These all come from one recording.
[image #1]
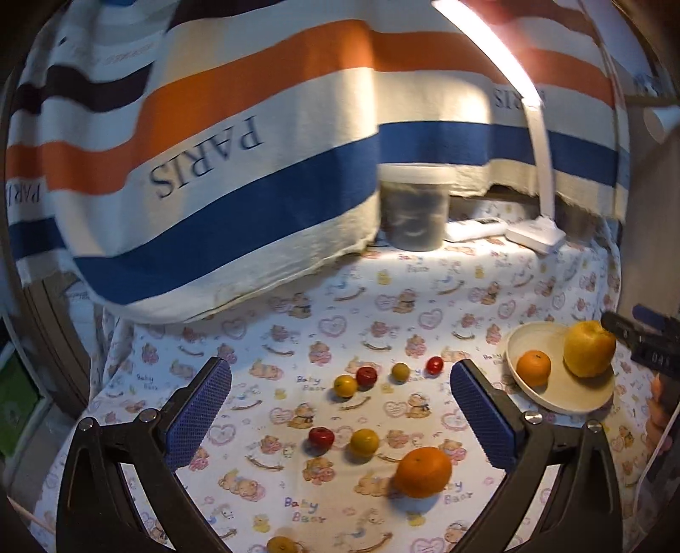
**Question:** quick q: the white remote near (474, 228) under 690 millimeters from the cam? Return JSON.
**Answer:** {"answer": true}

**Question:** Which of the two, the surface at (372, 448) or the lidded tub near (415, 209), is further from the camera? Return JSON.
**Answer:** {"answer": "lidded tub near (415, 209)"}

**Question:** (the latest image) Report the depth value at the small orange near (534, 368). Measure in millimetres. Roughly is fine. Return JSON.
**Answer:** {"answer_mm": 240}

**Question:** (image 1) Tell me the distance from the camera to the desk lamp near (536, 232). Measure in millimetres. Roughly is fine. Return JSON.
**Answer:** {"answer_mm": 311}

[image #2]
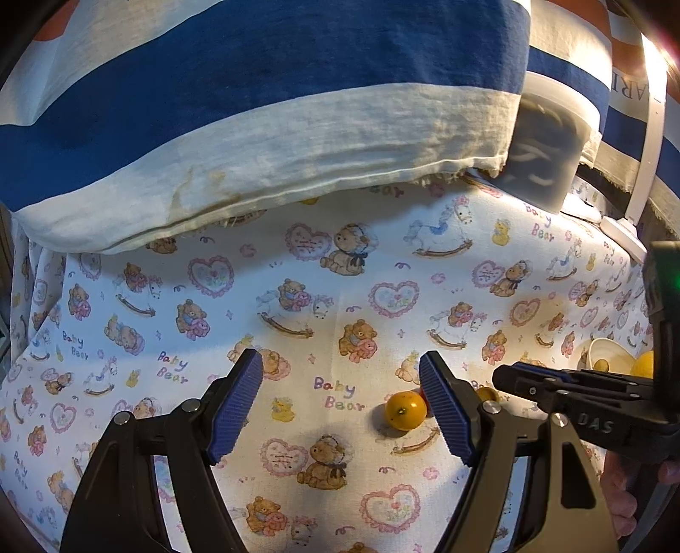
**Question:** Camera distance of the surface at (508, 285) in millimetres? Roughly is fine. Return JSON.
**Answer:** {"answer_mm": 178}

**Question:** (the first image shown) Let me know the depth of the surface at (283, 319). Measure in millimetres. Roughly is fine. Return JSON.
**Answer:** {"answer_mm": 327}

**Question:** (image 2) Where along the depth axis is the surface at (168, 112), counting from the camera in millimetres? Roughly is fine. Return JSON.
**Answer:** {"answer_mm": 75}

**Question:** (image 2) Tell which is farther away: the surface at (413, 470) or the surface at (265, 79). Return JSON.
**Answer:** {"answer": "surface at (413, 470)"}

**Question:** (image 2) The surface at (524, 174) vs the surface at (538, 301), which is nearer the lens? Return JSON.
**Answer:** {"answer": "surface at (524, 174)"}

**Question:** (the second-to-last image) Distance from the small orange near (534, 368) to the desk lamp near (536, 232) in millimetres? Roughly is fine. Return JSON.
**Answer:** {"answer_mm": 206}

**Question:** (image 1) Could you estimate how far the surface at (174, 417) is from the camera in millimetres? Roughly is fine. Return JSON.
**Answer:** {"answer_mm": 63}

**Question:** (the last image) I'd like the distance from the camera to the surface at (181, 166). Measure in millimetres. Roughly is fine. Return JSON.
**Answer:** {"answer_mm": 87}

